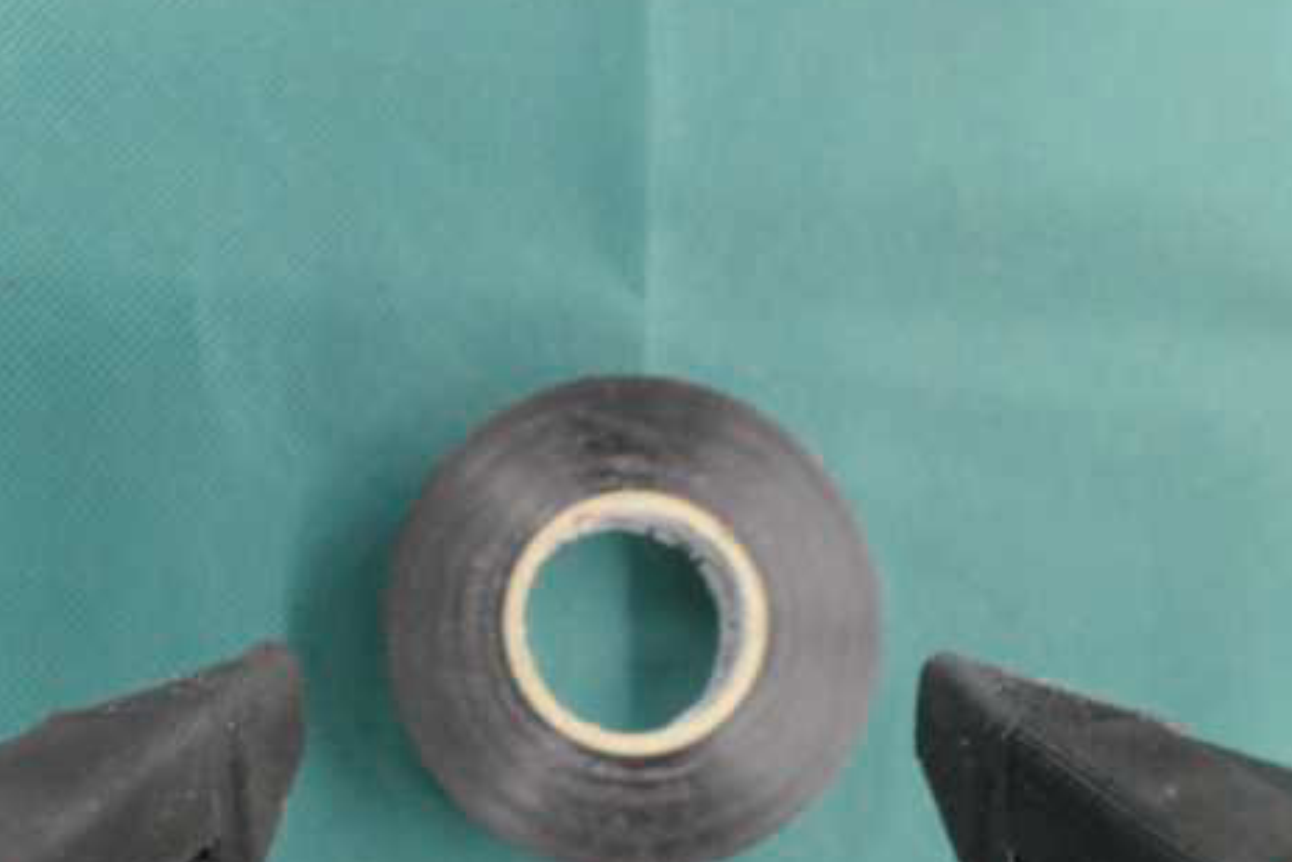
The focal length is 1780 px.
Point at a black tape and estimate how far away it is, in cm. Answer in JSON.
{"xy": [590, 807], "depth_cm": 24.6}
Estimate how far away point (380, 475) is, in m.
0.266
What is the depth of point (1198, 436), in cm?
28.1
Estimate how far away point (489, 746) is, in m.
0.246
